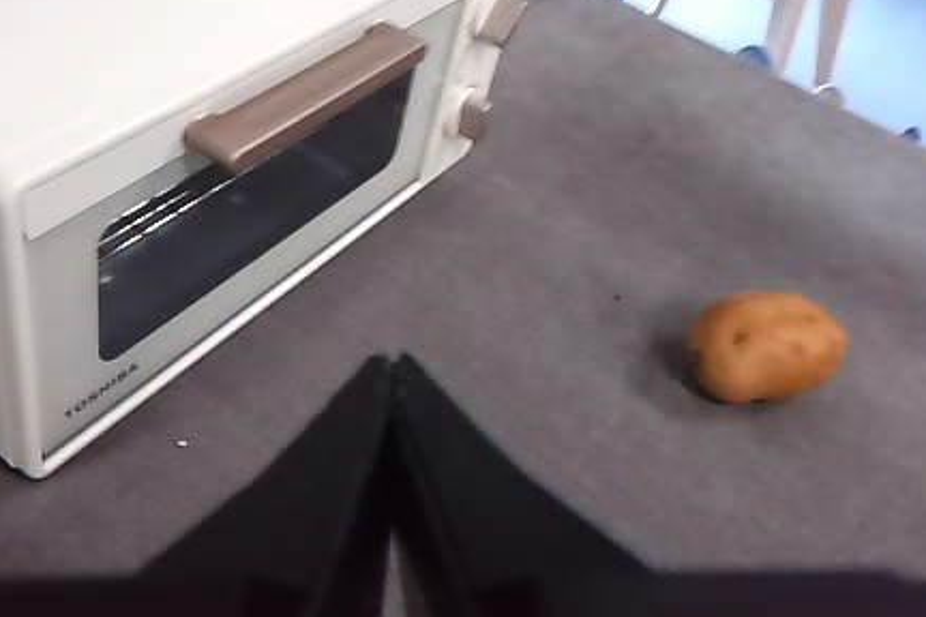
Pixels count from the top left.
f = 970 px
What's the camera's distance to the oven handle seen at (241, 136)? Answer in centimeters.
Around 38.5 centimeters.
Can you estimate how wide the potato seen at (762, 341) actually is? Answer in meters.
It measures about 0.061 meters.
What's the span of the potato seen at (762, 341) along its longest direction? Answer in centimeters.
8.8 centimeters or so.
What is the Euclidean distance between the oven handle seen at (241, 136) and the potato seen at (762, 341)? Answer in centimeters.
Best guess: 33.3 centimeters.
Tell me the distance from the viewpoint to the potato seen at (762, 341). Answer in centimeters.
55.0 centimeters from the camera.
